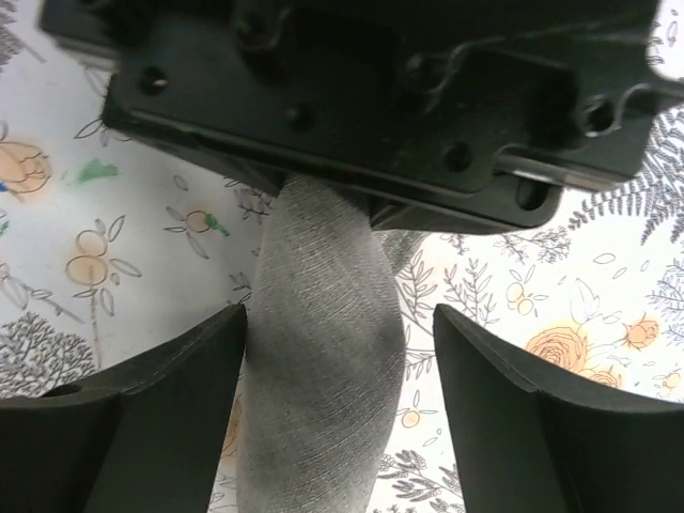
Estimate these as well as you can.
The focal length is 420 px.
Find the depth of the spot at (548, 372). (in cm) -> 8.7
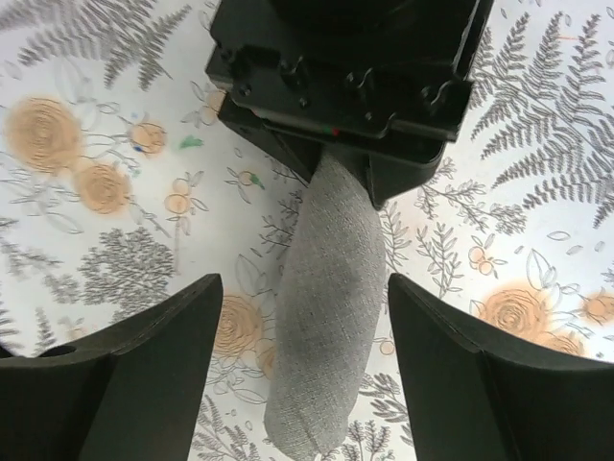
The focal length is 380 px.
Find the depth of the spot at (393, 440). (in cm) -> 24.3
